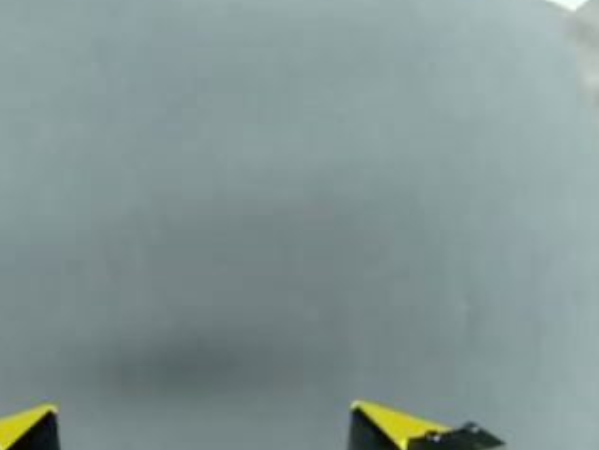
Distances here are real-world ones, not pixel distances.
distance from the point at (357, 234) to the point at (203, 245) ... 3.3in
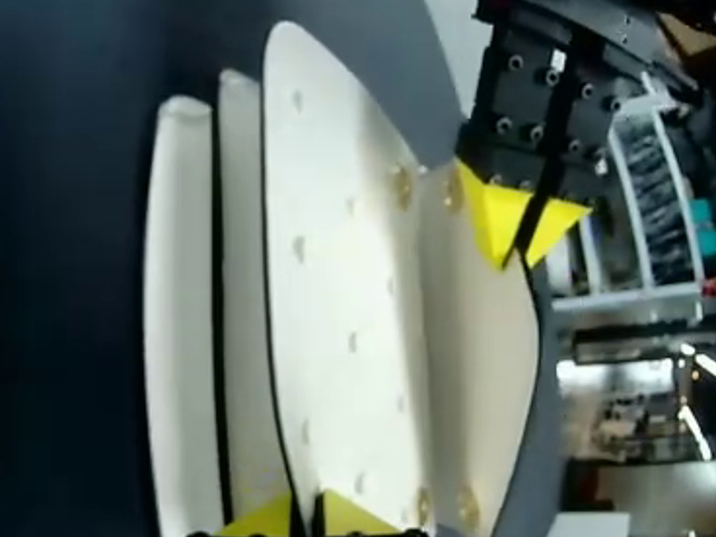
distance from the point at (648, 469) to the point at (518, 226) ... 167.7in
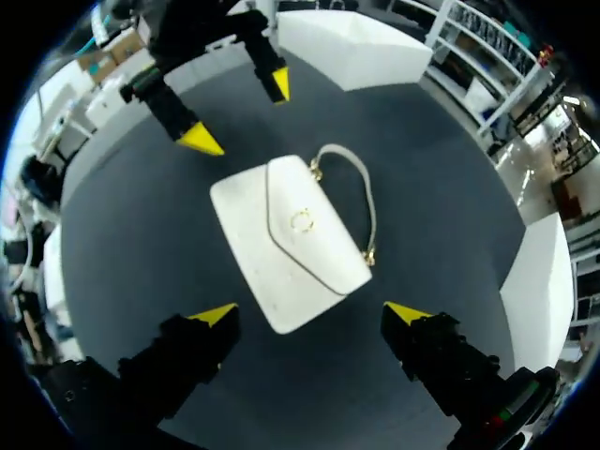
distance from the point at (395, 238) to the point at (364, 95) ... 13.7in
